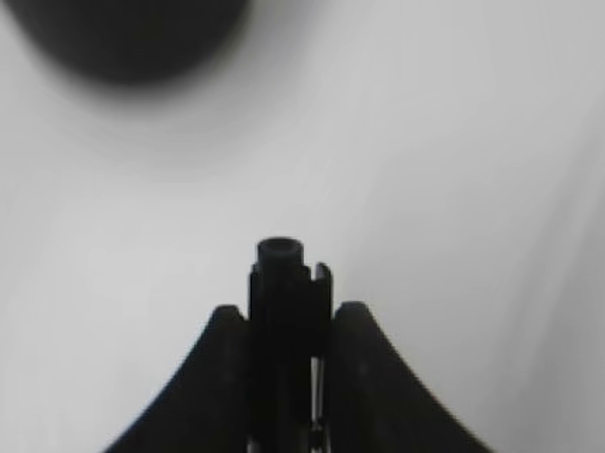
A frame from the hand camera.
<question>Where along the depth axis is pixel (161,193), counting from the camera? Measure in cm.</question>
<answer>approx. 20.9 cm</answer>
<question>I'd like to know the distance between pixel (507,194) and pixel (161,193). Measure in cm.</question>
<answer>approx. 10.7 cm</answer>
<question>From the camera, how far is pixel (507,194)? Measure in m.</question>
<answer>approx. 0.217 m</answer>
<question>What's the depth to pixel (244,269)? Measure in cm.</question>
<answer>approx. 21.0 cm</answer>
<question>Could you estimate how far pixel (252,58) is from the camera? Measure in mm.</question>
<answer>approx. 215 mm</answer>
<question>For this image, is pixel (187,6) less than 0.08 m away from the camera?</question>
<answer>no</answer>
